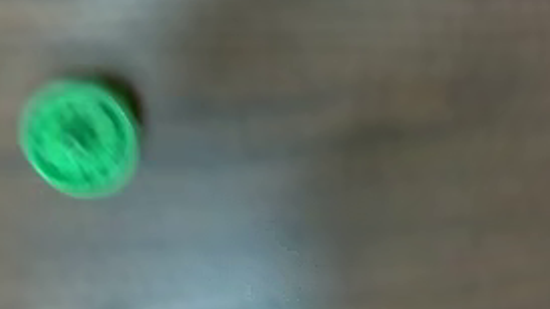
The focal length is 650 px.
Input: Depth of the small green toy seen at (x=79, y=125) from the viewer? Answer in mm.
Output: 289 mm
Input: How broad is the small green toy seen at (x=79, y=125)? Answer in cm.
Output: 5.3 cm
